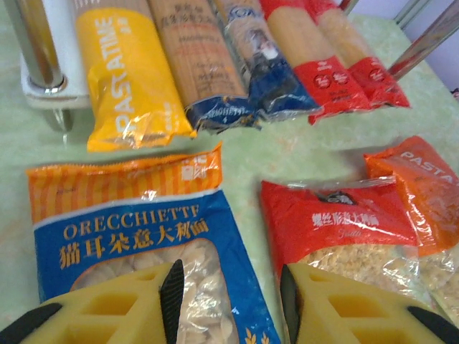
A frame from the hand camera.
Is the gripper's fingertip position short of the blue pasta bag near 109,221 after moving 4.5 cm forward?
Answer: Yes.
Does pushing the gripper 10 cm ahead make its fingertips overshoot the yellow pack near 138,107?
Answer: No.
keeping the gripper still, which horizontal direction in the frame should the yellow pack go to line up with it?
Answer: Right.
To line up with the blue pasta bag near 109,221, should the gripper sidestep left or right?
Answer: Left.
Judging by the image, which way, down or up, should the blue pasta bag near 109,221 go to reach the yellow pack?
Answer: Up.
